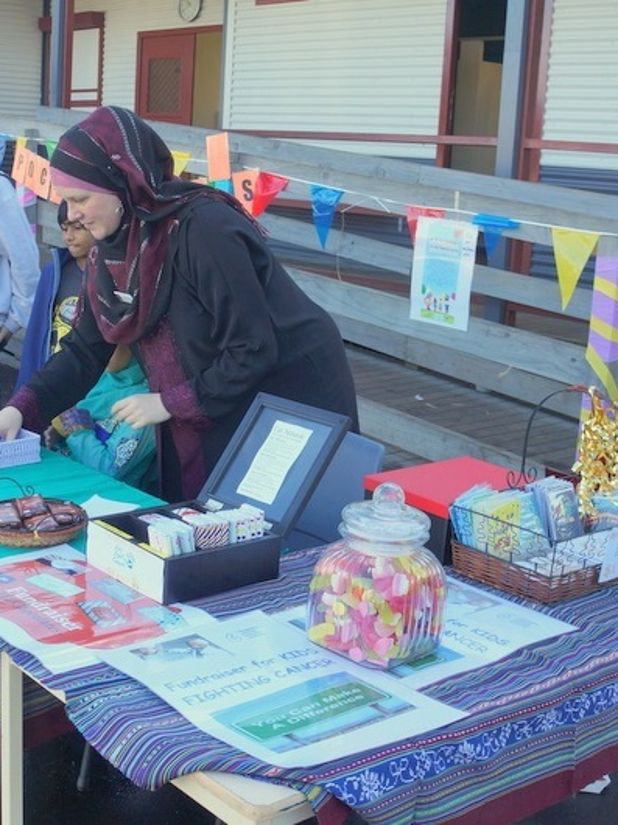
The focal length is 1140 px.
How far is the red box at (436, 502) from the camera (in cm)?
243.8
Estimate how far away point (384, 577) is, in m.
1.744
